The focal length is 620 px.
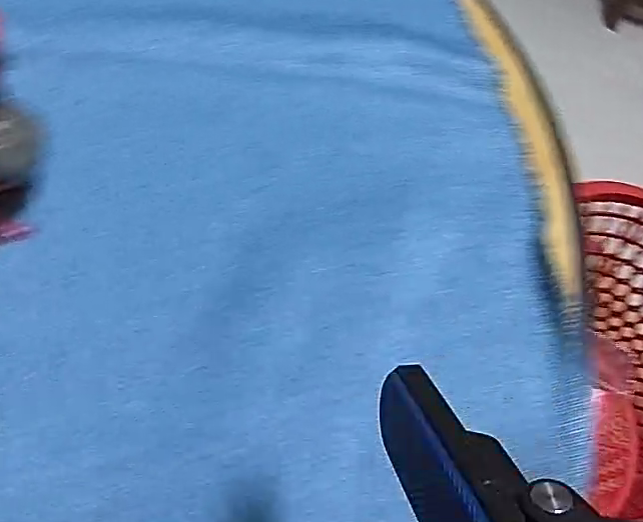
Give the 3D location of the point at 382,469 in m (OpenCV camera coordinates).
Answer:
(0.022, 0.069, 0.198)

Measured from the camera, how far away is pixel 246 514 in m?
0.18

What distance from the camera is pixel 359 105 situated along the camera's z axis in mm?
288

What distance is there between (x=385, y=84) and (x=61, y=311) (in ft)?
0.63

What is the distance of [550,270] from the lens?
0.26 m

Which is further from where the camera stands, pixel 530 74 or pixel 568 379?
pixel 530 74

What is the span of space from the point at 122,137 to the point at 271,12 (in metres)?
0.12

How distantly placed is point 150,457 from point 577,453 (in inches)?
6.22

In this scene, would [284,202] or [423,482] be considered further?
[284,202]

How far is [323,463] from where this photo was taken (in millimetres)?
195

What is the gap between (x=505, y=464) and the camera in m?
0.09

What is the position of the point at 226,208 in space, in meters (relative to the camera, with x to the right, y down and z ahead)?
(-0.037, -0.021, 0.240)

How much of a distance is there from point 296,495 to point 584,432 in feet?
0.38

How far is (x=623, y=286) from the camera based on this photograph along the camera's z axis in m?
0.43

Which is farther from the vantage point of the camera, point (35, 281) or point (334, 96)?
point (334, 96)

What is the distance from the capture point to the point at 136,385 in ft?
0.64

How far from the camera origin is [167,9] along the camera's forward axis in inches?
11.86
